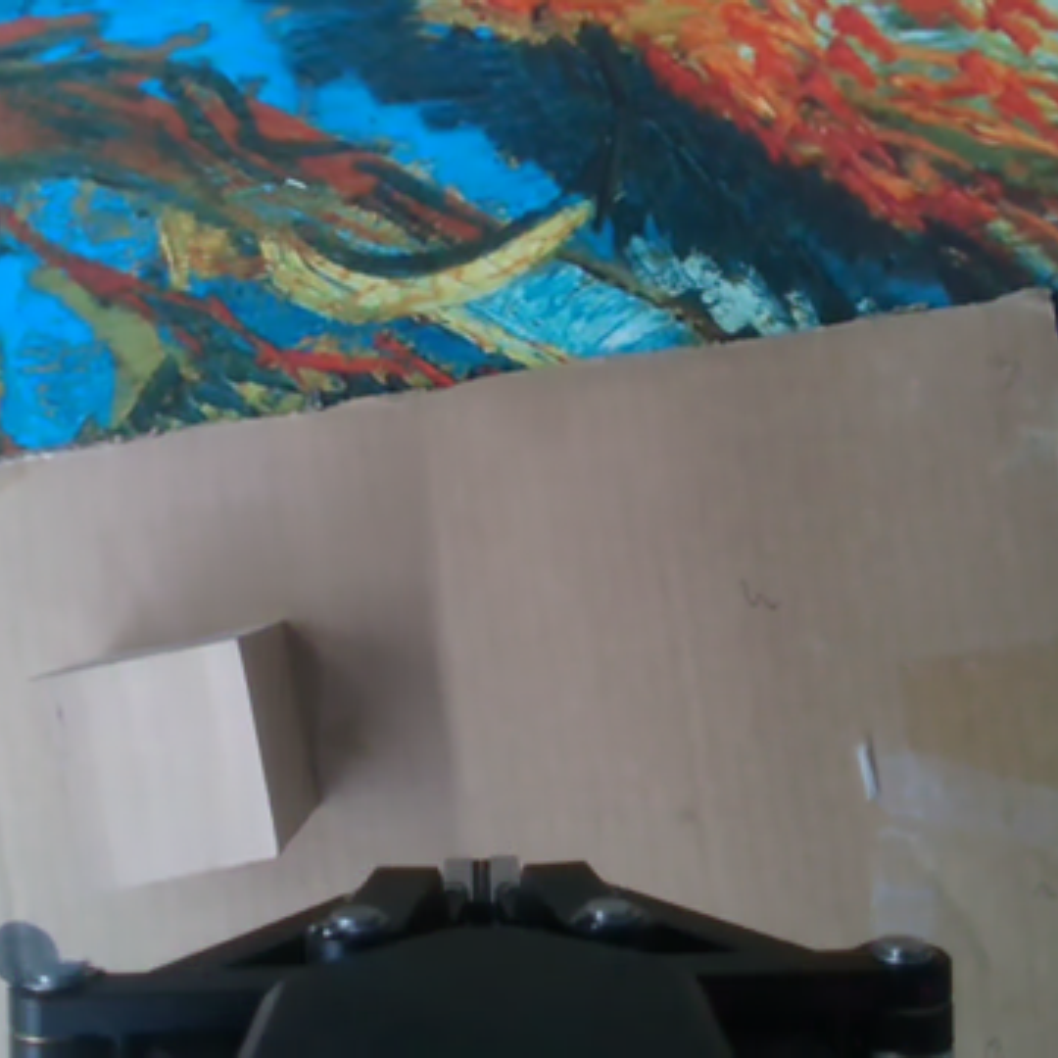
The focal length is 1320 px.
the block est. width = 3 inches
